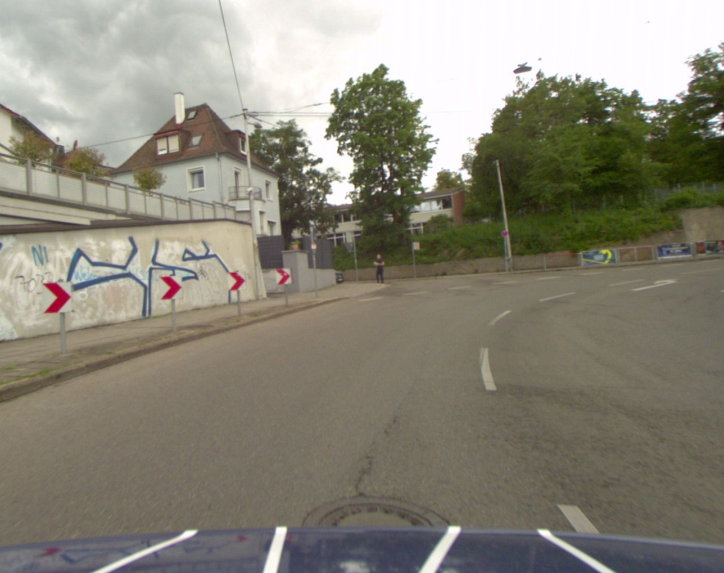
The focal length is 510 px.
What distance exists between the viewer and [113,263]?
13.6 meters

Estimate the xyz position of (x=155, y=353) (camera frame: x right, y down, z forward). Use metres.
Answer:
(-3.74, 1.21, 8.70)

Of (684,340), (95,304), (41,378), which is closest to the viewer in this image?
(41,378)

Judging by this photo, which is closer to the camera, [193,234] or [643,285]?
[193,234]

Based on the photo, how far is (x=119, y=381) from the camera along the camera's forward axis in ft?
22.8

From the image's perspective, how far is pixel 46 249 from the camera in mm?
11332

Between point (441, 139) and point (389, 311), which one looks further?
point (441, 139)

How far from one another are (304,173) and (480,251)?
22101mm

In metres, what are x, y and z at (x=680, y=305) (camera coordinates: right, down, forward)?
(7.87, 0.46, 14.55)

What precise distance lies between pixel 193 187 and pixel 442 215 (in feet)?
132

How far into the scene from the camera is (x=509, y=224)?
135ft

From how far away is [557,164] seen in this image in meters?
43.7

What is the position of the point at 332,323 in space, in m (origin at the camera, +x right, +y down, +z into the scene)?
(-0.80, 0.85, 11.96)

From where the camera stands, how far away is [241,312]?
16.4 meters

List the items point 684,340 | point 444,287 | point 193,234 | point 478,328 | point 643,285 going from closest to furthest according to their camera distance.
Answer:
point 684,340 < point 478,328 < point 193,234 < point 643,285 < point 444,287

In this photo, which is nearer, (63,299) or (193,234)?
(63,299)

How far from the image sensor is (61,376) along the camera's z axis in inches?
261

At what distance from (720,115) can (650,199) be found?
12.8 m

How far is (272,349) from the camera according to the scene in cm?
988

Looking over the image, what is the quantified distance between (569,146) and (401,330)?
1493 inches

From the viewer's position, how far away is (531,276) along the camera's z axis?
26.3m

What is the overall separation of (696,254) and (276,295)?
2598 centimetres

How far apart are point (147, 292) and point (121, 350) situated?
634 cm
